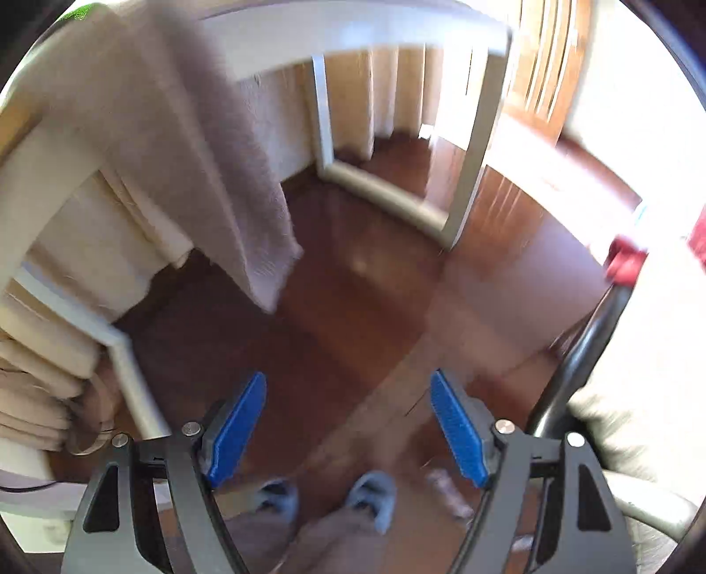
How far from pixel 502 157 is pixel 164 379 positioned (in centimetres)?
171.0

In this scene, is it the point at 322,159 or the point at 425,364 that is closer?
the point at 425,364

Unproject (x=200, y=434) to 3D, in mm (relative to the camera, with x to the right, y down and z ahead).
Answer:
(-45, 41, 66)

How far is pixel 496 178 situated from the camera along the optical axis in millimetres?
1065

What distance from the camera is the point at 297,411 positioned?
2.217 feet

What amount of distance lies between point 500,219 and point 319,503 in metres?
1.172

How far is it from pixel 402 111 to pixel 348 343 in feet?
3.351

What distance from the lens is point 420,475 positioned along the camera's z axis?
0.598 m

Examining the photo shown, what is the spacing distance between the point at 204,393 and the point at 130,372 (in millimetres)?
291

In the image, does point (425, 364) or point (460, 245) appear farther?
point (460, 245)

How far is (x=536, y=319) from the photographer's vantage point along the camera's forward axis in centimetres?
74.1

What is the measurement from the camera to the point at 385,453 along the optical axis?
626mm

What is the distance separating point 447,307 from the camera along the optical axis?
30.90 inches

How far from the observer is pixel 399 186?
3.225ft

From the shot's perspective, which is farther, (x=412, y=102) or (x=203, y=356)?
(x=412, y=102)

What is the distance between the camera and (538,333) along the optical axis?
71.8 centimetres

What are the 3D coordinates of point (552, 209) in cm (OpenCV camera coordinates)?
(94.3, -42.2, 93.5)

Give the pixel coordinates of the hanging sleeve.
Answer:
(212, 146)
